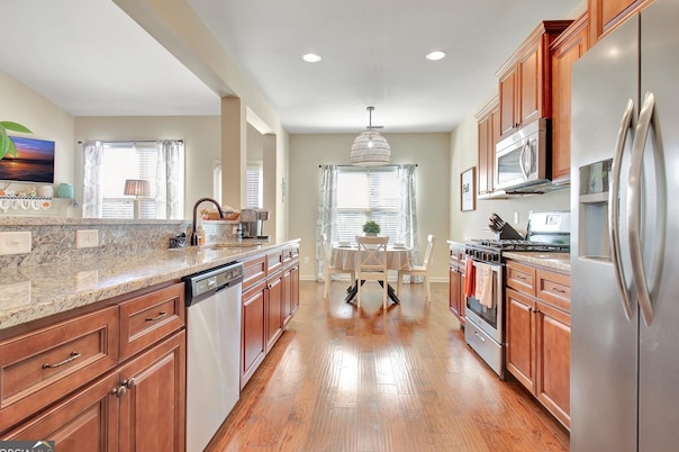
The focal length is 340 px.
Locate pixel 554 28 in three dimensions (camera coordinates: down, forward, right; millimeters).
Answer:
(-1344, 2305, 1467)

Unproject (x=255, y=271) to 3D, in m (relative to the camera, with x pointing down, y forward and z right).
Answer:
(0.31, 2.30, -0.56)

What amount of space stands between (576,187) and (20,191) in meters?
6.36

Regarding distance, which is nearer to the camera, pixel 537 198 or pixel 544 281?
pixel 544 281

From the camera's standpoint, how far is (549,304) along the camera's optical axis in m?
1.80

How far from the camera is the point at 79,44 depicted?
136 inches

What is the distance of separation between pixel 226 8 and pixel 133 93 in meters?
2.92

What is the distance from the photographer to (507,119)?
2866 millimetres

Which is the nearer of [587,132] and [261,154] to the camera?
[587,132]

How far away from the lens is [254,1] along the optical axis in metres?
2.50

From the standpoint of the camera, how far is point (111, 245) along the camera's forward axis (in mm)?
1731

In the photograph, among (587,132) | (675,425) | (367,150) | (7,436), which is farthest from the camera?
(367,150)

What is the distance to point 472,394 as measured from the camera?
217cm

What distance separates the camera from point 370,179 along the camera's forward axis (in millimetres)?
6218

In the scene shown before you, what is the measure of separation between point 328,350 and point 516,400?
143cm

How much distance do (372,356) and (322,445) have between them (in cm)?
116

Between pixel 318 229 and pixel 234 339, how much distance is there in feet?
14.3

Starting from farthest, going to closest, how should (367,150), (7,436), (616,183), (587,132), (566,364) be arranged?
(367,150)
(566,364)
(587,132)
(616,183)
(7,436)

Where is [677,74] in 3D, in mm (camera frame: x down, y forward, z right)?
(-423, 944, 945)

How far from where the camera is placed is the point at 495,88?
158 inches

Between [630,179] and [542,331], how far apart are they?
1.14 meters

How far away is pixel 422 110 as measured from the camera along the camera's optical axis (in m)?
4.87

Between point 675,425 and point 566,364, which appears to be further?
point 566,364
